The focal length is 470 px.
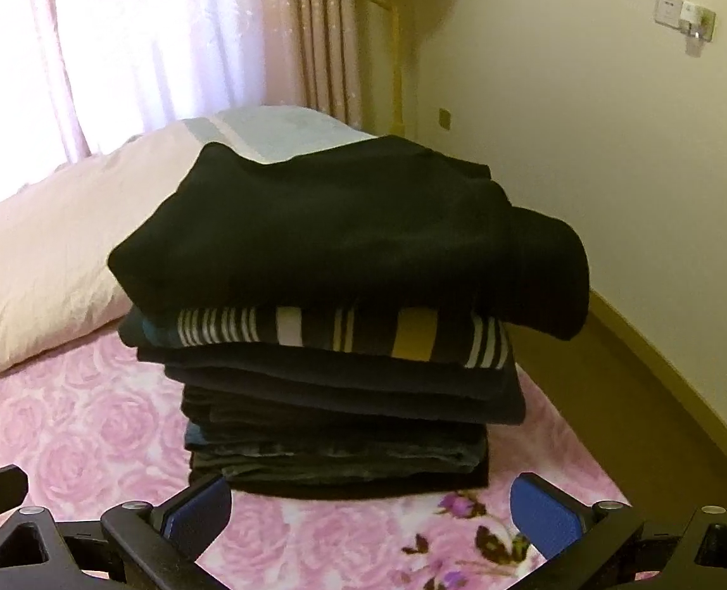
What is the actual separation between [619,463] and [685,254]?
67.7 centimetres

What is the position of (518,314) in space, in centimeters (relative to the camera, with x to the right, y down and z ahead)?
(12.5, 1.4, 37.6)

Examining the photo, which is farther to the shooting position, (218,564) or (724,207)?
(724,207)

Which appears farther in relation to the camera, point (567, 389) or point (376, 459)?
point (567, 389)

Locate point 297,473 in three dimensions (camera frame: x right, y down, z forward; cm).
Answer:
(-7.5, 20.2, 52.0)

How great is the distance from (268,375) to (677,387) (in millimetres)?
1468

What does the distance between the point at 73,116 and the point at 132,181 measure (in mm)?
830

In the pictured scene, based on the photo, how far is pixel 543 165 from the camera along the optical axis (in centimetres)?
174.9

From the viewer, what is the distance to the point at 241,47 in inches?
71.31

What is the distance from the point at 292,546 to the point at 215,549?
9.5 centimetres

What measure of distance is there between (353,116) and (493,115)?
2.140 feet

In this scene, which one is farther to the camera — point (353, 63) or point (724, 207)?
point (353, 63)

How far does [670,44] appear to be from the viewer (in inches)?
43.08

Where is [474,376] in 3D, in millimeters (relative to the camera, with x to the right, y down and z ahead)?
(100, 72, 421)

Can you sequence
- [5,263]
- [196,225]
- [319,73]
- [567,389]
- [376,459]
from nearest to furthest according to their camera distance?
[196,225] → [376,459] → [5,263] → [567,389] → [319,73]

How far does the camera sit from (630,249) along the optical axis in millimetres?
1470

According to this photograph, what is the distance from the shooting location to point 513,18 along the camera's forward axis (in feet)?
5.28

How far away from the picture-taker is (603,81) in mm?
1373

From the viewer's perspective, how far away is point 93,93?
157.5 centimetres

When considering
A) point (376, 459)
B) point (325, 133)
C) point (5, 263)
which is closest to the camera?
point (376, 459)

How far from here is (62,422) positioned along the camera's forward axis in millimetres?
660

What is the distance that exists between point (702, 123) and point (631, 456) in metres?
1.02

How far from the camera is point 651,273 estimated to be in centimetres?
140.6
